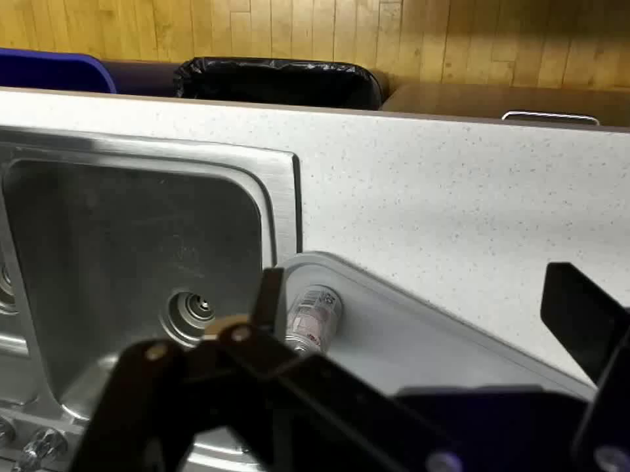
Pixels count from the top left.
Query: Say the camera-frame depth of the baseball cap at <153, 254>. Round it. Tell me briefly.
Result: I can't spot any baseball cap.
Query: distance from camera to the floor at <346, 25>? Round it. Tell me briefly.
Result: Its depth is about 131 cm.
